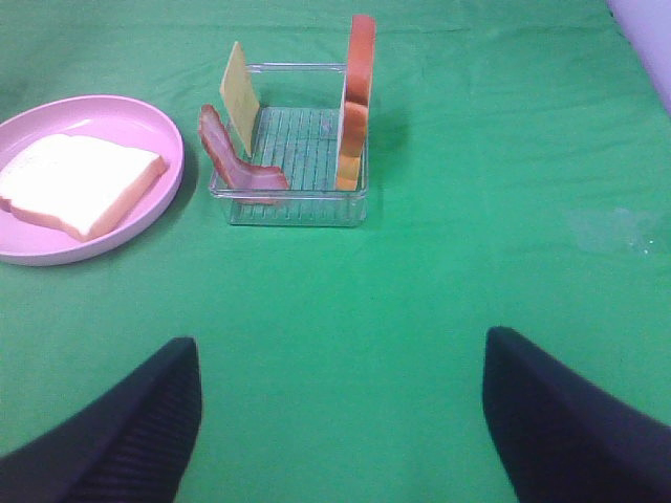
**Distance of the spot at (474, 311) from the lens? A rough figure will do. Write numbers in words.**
forty-one centimetres

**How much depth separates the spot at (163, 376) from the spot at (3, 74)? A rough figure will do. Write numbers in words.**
fifty-four centimetres

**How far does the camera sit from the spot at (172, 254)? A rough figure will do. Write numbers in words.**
forty-five centimetres

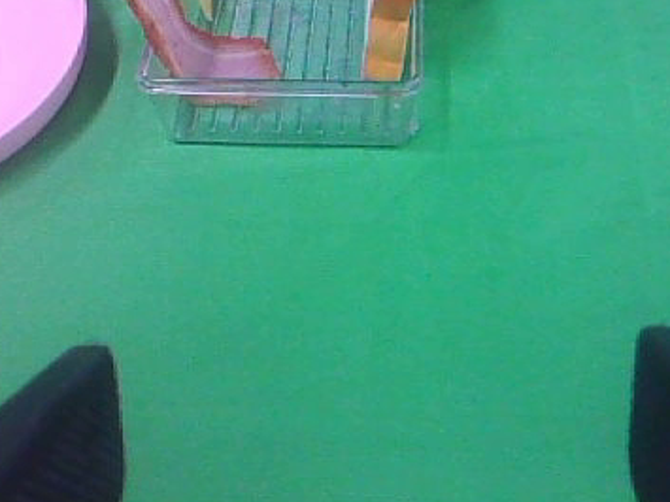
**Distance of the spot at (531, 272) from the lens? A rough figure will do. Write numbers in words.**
forty-two centimetres

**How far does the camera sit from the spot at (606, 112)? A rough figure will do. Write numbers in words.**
forty-seven centimetres

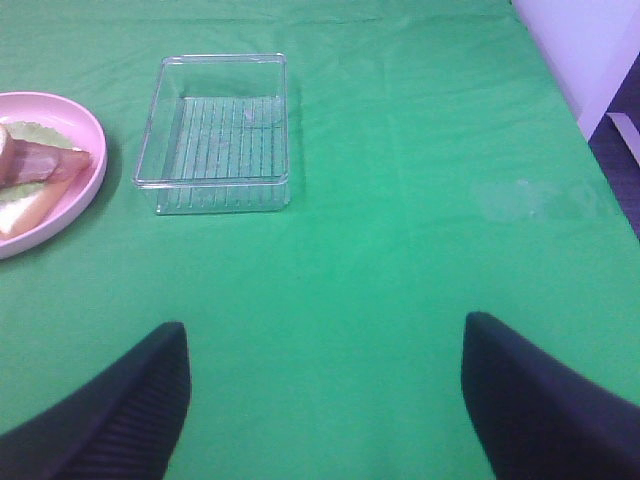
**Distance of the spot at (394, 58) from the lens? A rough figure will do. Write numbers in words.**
sixty-three centimetres

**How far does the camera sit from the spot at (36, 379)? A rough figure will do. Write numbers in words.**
thirty-six centimetres

